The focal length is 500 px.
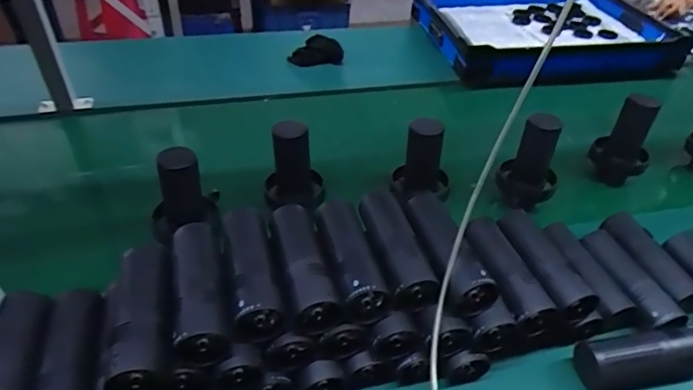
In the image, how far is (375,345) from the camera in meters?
0.56

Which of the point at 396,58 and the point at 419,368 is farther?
the point at 396,58

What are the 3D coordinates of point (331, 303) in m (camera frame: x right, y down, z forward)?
(-0.016, 0.116, 0.535)

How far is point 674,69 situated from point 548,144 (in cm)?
74.9

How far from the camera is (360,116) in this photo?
116.7 cm

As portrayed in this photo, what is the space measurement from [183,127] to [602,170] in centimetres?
93.9

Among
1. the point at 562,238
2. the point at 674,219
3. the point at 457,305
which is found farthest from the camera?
the point at 674,219

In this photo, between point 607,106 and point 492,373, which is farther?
point 607,106

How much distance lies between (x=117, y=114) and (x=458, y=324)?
2.737 ft

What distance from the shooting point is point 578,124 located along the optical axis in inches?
53.82

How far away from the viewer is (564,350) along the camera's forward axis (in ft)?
2.19

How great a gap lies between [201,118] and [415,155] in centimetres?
60.3

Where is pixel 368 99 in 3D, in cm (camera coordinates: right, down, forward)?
(5.2, -22.3, 116.1)

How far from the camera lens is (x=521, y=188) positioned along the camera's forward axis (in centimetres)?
86.7

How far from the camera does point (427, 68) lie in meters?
1.32

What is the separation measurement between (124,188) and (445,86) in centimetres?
73.2

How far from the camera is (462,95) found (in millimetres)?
1160

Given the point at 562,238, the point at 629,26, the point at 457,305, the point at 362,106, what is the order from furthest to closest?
the point at 629,26 > the point at 362,106 > the point at 562,238 > the point at 457,305

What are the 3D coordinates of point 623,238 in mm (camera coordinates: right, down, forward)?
(419, 66, 755)

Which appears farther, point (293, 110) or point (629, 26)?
point (629, 26)

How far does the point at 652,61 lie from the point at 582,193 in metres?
0.61

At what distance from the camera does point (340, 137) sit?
1.19 m

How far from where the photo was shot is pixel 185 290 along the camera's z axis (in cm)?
51.8
